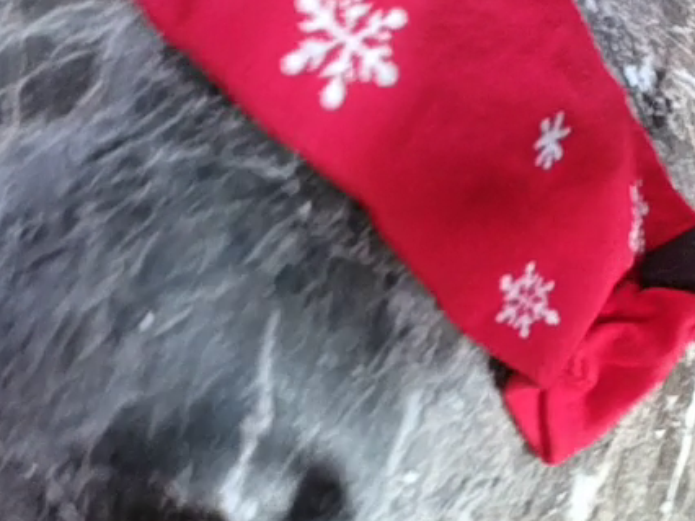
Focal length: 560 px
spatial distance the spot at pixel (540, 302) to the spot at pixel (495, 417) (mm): 30
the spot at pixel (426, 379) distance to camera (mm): 112
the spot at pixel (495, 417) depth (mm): 123
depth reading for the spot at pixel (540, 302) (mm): 113
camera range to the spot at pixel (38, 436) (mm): 77
